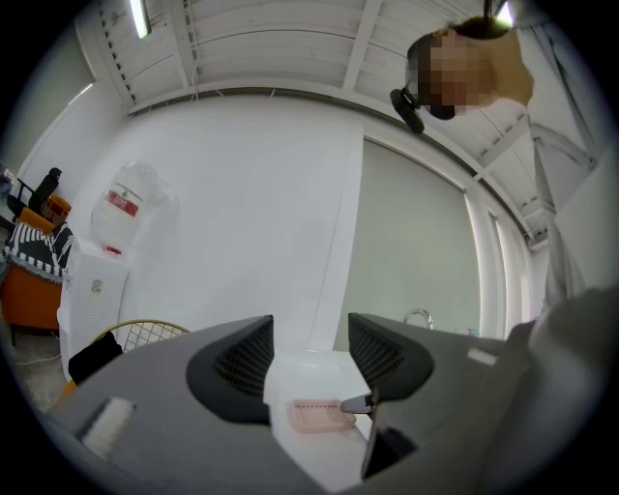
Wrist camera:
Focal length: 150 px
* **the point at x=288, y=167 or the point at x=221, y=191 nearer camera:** point at x=221, y=191
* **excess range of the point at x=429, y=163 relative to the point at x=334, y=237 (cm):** 59
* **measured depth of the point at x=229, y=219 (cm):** 62
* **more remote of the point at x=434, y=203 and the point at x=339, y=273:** point at x=434, y=203
